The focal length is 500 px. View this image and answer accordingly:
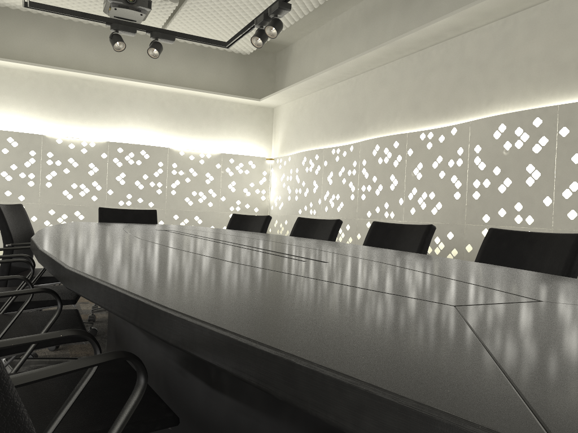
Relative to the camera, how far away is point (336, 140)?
4.68 meters

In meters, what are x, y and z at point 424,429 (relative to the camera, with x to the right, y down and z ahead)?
(0.08, 0.13, 0.31)

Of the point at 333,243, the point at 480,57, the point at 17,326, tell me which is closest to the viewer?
the point at 17,326

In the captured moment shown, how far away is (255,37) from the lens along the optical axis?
332cm

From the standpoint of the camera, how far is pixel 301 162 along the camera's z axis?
5.10 meters

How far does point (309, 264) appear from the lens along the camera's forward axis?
1.17m

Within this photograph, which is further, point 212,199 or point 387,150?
point 212,199

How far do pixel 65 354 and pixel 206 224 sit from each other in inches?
117

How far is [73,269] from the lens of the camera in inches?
34.8

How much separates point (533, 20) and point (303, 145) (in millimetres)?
2735

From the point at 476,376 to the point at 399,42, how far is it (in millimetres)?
3502

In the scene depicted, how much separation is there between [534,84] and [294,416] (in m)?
2.64

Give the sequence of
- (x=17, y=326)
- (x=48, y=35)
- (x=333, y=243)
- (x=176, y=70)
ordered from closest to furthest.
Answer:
(x=17, y=326) < (x=333, y=243) < (x=48, y=35) < (x=176, y=70)

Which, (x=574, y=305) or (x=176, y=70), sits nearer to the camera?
(x=574, y=305)

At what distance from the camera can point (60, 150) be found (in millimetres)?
4804

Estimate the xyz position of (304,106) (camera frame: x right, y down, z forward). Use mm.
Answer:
(164, -1162, 5273)

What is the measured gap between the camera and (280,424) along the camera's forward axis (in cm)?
89

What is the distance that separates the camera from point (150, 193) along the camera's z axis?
5.20 meters

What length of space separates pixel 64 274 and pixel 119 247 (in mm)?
465

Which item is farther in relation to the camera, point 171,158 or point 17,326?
point 171,158

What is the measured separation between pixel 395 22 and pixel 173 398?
140 inches

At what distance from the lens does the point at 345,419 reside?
0.36 metres

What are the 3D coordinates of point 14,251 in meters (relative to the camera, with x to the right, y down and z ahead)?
(-1.46, 0.19, 2.66)
